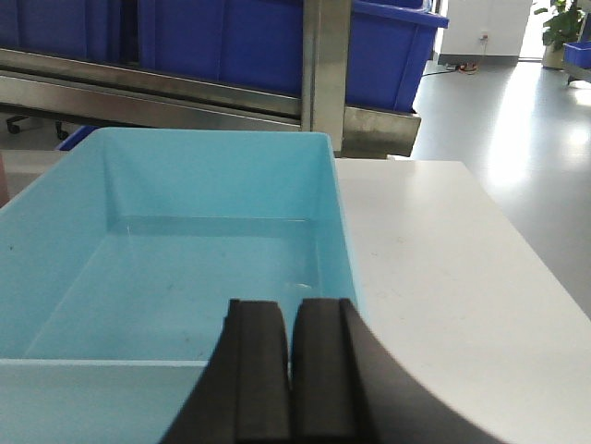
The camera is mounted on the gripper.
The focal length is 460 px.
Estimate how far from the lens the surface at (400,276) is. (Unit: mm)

Its depth is about 416 millimetres.

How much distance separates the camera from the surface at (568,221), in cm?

Its depth is about 216.6 centimetres.

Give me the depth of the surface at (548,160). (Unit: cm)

Around 285.4 centimetres.

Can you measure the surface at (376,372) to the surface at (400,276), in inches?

Just about 13.6 inches.

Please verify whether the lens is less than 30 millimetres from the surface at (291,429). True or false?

false

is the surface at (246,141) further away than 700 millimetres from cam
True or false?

false

